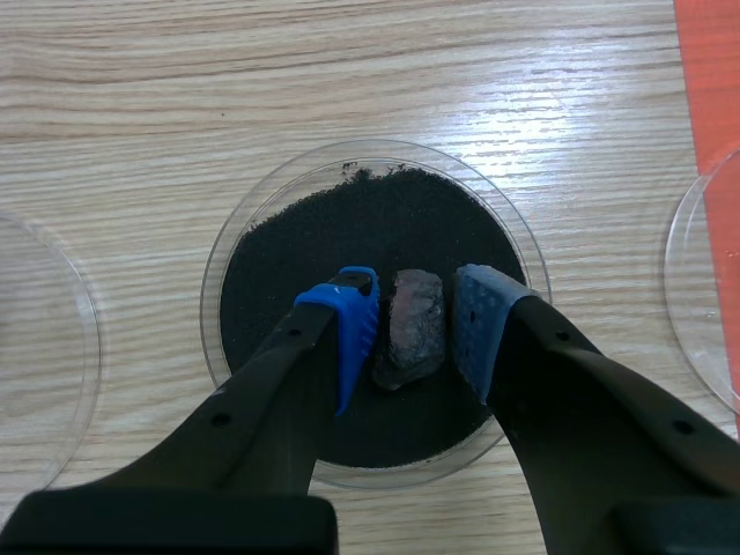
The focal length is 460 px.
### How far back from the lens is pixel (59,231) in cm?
about 13.1cm

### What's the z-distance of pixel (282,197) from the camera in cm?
about 13.1cm

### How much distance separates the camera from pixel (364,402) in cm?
about 12.4cm

